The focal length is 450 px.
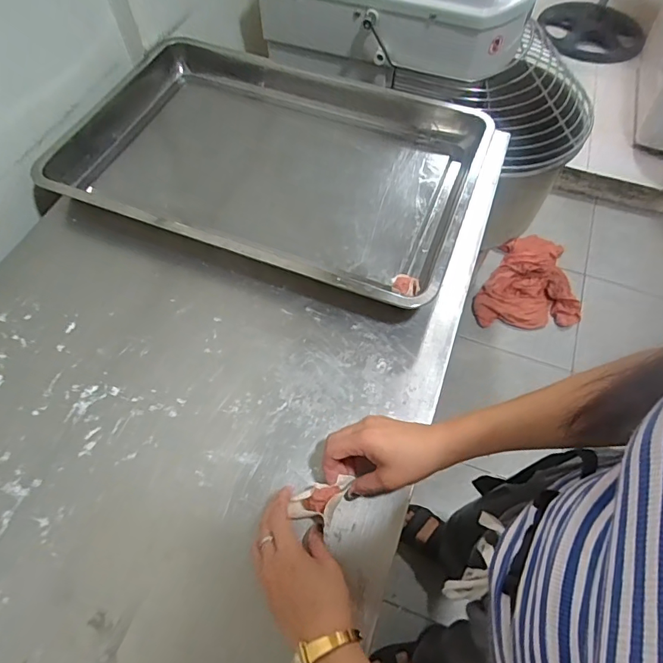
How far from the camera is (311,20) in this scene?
0.919m

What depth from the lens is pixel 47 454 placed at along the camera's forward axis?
494mm

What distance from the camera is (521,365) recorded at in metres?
1.435

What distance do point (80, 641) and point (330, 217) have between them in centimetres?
57.2

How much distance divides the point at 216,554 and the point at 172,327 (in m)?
0.272

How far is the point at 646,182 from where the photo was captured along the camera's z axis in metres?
1.696

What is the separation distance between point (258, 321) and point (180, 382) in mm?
121

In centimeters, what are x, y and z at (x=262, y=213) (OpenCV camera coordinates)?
(-10.1, -17.3, 66.7)

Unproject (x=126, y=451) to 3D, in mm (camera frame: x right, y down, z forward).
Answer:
(-224, 131, 495)

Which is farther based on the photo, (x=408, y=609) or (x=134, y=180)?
(x=408, y=609)

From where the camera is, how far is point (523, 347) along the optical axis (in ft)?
4.810

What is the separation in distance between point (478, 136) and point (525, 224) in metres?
0.564

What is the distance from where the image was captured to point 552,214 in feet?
6.020

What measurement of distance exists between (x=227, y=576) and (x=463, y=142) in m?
0.688

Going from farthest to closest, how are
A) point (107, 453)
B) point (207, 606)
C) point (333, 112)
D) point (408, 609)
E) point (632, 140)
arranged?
point (632, 140)
point (408, 609)
point (333, 112)
point (107, 453)
point (207, 606)

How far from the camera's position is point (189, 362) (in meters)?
0.548

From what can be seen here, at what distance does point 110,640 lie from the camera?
1.350 ft

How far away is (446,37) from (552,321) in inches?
38.79

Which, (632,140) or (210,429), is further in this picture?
(632,140)

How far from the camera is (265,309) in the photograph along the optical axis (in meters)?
0.590

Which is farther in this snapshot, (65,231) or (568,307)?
(568,307)

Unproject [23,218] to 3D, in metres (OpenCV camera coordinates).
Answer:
(-0.497, -0.182, 0.732)

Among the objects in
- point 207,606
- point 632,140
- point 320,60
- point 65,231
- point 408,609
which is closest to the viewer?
point 207,606
